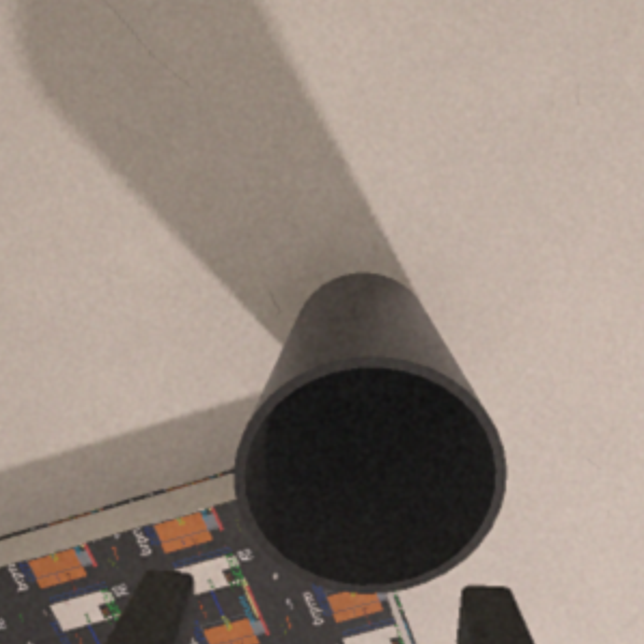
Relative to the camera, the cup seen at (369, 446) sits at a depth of 29.7 cm.
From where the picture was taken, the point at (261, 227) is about 30.5 cm away.
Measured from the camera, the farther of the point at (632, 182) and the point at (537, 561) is the point at (537, 561).
